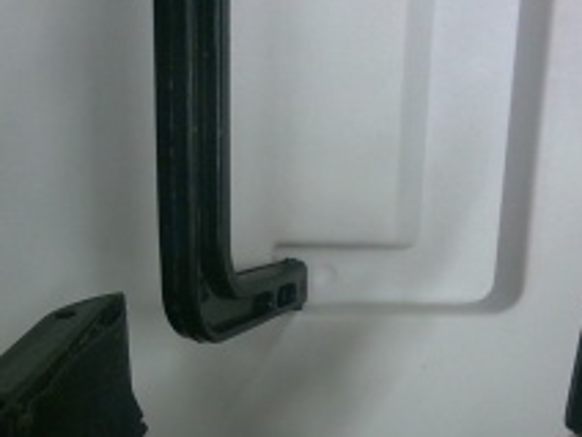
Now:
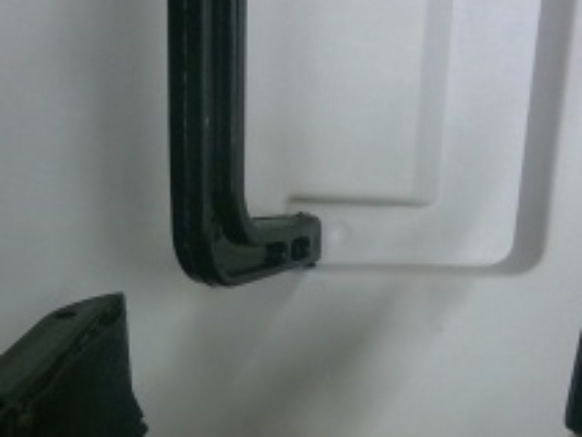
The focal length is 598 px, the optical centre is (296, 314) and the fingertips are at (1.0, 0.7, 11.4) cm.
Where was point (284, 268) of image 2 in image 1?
[272, 316]
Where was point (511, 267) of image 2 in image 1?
[494, 305]
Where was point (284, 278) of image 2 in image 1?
[271, 324]
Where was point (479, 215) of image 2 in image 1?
[460, 254]
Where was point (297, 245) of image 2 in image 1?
[283, 292]
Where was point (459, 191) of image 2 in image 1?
[441, 231]
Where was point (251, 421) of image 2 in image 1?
out of view
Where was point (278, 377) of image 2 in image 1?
[269, 416]
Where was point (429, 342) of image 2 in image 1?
[415, 378]
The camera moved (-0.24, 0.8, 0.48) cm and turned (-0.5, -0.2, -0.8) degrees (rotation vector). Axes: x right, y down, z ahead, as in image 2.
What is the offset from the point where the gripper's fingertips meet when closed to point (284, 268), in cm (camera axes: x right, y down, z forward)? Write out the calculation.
Same point in image 1: (272, 316)
Lens distortion: small
Corrected for the turn = (272, 316) rotated by (0.5, 0.2, 0.8) degrees = (274, 310)
Disparity in y = 310 - 268 = 42 px
Pixels from centre = 310 - 314 = -4 px
Depth = (focal length * move down - pixels from centre * move ahead) / disparity = (598 * 0.8 - (-4) * 0.48) / 42 = (478.4 - (-1.92)) / 42 = 480.32 / 42 = 11.4 cm
Right of the camera = (x - centre x) * depth / focal length = (284 - 296) * 11.4 / 598 = -0.2 cm
Down from the camera = (y - centre y) * depth / focal length = (268 - 314) * 11.4 / 598 = -0.9 cm
Offset = (right, down, depth) - fingertips = (-0.2, -0.9, 11.4) - (1.0, 0.7, 11.4) = (-1.2, -1.6, 0.0) cm
Between the fingers? maybe
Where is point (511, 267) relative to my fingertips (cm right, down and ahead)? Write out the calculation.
Same point in image 1: (494, 305)
Lens distortion: small
Corrected for the turn = (494, 305) rotated by (0.5, 0.2, 0.8) degrees = (496, 303)
Disparity in y = 303 - 267 = 36 px
Pixels from centre = 303 - 314 = -11 px
Depth = (focal length * move down - pixels from centre * move ahead) / disparity = (598 * 0.8 - (-11) * 0.48) / 36 = (478.4 - (-5.28)) / 36 = 483.68 / 36 = 13.4 cm
Right of the camera = (x - centre x) * depth / focal length = (511 - 296) * 13.4 / 598 = 4.8 cm
Down from the camera = (y - centre y) * depth / focal length = (267 - 314) * 13.4 / 598 = -1.1 cm
Offset = (right, down, depth) - fingertips = (4.8, -1.1, 13.4) - (1.0, 0.7, 11.4) = (3.8, -1.8, 2.0) cm
Between the fingers? no
